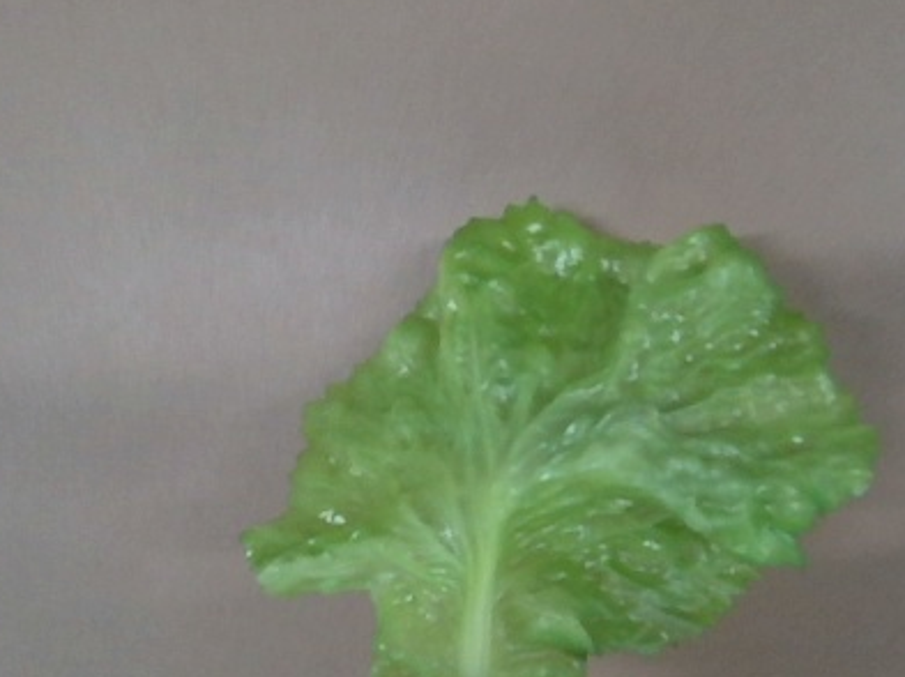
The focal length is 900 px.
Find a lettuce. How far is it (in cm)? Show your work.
Pixel: (602, 427)
Edges: (376, 649), (760, 265)
Apparent span = √((760 - 376)² + (649 - 265)²) = 543 px
True span ≈ 11.8 cm
Distance = focal length · true span / apparent span = 900 · 11.8 / 543 = 19.6 cm
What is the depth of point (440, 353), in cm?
19.7
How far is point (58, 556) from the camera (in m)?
0.276
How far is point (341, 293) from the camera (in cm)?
24.9
